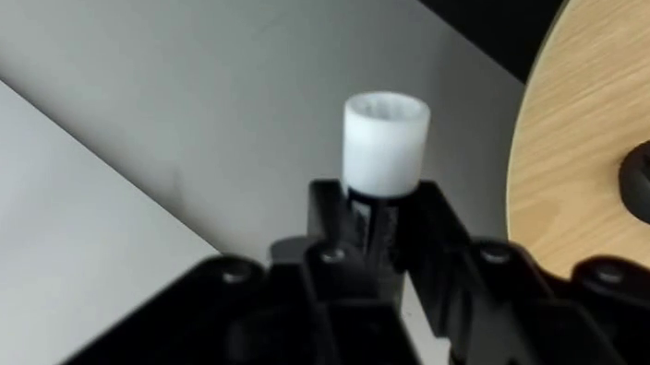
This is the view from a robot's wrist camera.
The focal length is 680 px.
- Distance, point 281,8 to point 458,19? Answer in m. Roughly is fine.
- 0.45 m.
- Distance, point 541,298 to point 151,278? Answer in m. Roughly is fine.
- 0.41 m.
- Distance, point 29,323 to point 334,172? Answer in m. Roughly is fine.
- 0.38 m.
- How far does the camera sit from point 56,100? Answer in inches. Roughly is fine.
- 22 in.
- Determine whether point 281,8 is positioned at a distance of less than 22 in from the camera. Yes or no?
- No.
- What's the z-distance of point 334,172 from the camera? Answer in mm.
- 730 mm.
